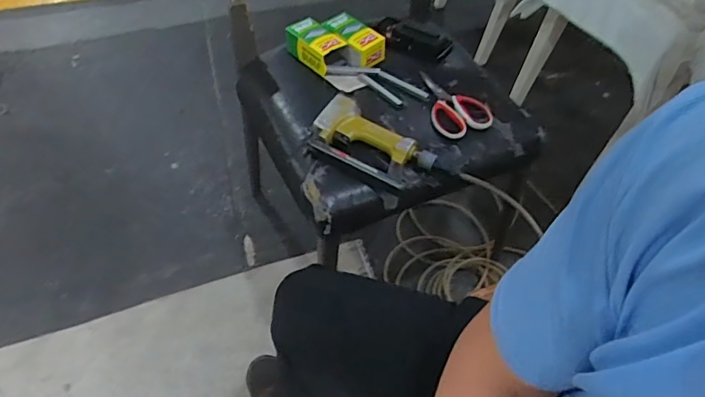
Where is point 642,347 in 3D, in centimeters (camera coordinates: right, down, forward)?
(14.2, 7.3, 24.8)

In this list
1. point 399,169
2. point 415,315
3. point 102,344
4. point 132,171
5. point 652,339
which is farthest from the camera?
point 132,171

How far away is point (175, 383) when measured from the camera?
3.419ft

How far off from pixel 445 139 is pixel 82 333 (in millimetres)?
900

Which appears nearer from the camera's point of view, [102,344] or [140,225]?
[102,344]

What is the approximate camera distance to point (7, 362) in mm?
1083

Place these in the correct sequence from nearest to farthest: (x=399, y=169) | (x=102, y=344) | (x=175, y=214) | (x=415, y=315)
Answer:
(x=415, y=315)
(x=399, y=169)
(x=102, y=344)
(x=175, y=214)

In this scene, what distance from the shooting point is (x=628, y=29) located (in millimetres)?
1038

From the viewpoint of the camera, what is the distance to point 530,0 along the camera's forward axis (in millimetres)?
1258

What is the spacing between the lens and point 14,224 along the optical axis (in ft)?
4.695

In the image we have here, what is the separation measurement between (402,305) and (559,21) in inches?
41.19

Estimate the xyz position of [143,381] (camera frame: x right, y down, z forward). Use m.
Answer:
(-0.441, 0.386, 1.059)

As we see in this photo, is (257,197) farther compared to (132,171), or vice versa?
(132,171)

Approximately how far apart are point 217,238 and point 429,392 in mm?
852

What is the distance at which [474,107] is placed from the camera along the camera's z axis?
0.885m

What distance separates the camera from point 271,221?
4.370ft

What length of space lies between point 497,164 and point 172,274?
0.854 m

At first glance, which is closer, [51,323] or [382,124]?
[382,124]

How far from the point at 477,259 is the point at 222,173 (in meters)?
0.764

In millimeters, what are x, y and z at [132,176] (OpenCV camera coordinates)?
(-707, -69, 1607)

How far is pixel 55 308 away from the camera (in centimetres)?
125.8

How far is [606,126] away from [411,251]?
755 millimetres

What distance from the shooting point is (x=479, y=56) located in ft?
5.008
